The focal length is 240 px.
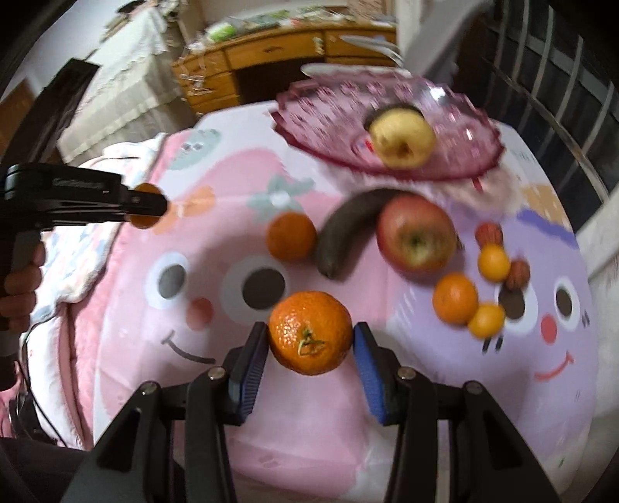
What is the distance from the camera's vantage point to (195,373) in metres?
0.184

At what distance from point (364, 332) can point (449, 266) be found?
14.4 cm

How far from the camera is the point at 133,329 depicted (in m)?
0.210

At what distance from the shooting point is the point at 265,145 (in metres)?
0.307

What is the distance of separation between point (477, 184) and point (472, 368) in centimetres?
22.2

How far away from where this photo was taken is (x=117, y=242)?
45.6 cm

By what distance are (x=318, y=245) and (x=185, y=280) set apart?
14.6 cm

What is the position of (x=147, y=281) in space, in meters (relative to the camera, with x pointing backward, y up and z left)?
(-0.235, -0.018, 0.196)

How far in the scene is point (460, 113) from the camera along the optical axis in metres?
0.228

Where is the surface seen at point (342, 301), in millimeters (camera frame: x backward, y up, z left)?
(-197, -29, -27)

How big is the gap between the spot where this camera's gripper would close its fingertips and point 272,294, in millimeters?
87

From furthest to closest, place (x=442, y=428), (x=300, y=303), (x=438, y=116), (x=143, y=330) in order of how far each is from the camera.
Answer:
(x=438, y=116)
(x=143, y=330)
(x=442, y=428)
(x=300, y=303)

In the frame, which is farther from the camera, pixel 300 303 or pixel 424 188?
pixel 424 188

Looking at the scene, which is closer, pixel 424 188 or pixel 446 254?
pixel 446 254

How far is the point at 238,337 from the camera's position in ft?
0.638

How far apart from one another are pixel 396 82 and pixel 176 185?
0.377 metres

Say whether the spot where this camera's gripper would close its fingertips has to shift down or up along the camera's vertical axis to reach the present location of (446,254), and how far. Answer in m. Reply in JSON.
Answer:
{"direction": "up", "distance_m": 0.046}

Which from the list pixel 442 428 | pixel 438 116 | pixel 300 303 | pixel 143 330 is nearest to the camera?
pixel 300 303

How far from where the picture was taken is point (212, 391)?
0.064 meters

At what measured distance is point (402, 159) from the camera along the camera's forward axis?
222 mm

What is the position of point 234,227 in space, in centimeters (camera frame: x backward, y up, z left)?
(-24.7, 4.2, 8.3)

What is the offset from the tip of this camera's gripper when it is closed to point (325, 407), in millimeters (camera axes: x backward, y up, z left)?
(-32, -73, -10)

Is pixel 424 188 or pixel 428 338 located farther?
pixel 424 188

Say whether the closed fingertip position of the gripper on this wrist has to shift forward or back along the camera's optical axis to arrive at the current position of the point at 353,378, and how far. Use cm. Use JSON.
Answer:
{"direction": "forward", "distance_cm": 3.9}

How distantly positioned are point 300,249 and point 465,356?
170 mm

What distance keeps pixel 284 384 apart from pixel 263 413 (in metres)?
0.032

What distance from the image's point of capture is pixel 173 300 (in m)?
0.219
